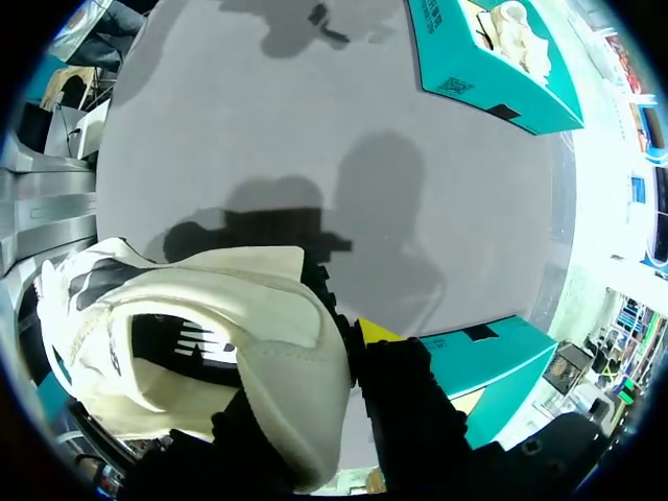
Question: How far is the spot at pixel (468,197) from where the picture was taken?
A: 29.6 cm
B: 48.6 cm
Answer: A

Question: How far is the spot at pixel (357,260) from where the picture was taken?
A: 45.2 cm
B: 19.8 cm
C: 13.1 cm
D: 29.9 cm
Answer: D

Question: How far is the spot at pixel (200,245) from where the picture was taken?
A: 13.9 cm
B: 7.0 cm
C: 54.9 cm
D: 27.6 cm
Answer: D

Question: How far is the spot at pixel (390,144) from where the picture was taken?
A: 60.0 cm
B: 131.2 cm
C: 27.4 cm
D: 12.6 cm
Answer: C

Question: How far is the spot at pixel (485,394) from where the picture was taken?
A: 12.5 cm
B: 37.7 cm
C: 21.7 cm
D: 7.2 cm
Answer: B

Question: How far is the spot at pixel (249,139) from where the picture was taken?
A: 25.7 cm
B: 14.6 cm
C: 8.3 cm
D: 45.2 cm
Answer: A

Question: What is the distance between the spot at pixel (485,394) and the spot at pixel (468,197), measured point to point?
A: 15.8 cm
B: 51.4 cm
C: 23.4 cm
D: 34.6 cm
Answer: B

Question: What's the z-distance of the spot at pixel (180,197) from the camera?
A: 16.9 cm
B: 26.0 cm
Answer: B

